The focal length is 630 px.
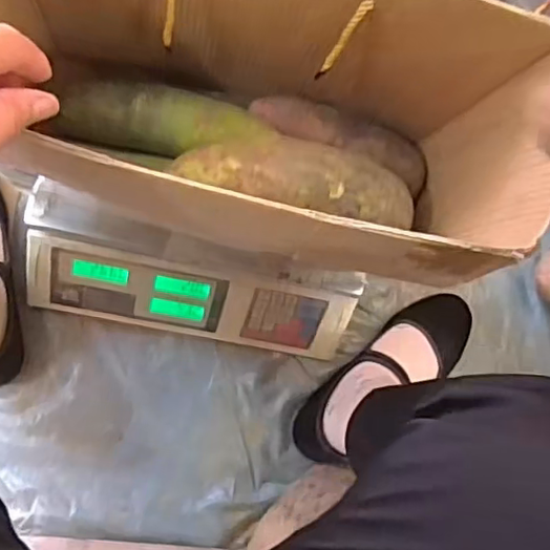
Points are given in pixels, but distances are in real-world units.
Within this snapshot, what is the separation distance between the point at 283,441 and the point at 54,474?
0.250 meters

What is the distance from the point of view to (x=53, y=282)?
0.629 meters

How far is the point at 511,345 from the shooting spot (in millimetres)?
764

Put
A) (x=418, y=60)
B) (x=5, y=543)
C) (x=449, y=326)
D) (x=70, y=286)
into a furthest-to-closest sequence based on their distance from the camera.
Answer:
(x=449, y=326), (x=70, y=286), (x=418, y=60), (x=5, y=543)

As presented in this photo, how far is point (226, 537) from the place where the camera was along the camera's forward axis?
677 millimetres

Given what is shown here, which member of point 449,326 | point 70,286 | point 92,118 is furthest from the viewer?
point 449,326

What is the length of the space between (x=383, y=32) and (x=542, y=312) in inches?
18.34

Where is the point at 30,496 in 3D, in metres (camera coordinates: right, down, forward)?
(-0.257, 0.234, 0.646)

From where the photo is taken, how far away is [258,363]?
69.6 centimetres

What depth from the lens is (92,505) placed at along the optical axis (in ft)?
2.157

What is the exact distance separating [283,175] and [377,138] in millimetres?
132

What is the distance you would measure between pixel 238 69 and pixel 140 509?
17.96 inches

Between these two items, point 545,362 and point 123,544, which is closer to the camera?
point 123,544

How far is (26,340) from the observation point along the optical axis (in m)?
0.663

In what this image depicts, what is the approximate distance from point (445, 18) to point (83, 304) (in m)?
0.443

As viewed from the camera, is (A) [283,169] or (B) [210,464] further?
(B) [210,464]

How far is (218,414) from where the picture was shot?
2.255ft

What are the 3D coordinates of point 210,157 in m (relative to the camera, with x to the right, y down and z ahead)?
(-0.046, -0.083, 0.445)

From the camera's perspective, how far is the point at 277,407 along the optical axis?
2.297 ft

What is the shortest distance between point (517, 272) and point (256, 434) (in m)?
0.359

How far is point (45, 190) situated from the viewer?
0.570 m

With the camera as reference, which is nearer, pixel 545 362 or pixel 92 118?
pixel 92 118

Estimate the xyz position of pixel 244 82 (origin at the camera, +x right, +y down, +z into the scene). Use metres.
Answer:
(-0.028, -0.169, 0.555)
